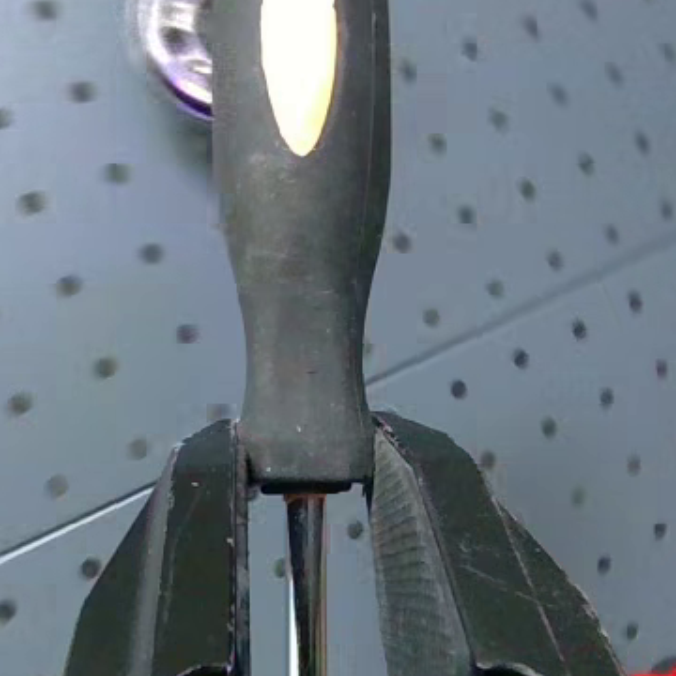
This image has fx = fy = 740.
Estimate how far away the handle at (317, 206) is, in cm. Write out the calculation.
True size ≈ 2.2 cm
Edges: (223, 208), (386, 205)
Apparent size = √((386 - 223)² + (208 - 205)²) = 163 px
Depth = focal length × true size / apparent size = 740 × 2.2 / 163 = 10.0 cm
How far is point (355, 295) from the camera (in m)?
0.098
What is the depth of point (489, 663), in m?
0.060
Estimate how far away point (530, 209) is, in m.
0.241
